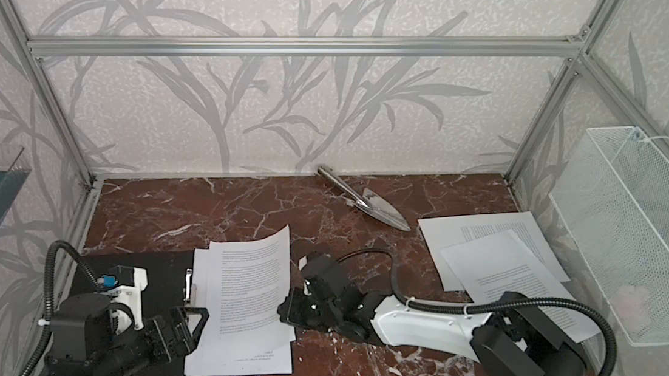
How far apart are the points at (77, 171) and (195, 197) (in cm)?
34.0
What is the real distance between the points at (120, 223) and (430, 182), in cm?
83.6
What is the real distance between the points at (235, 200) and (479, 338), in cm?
79.4
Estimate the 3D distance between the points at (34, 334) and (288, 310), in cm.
60.1
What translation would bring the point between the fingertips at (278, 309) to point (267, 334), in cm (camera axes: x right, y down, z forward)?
-2.3, 5.9, 2.7
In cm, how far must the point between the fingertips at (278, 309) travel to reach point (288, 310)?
11.1
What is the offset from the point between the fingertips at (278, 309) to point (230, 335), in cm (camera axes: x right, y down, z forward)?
-10.1, 6.0, 2.7
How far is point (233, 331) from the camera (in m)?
0.94
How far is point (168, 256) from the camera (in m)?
1.08
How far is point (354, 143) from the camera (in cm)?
120.8
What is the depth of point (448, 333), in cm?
55.2
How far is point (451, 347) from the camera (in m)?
0.57
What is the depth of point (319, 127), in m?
1.16
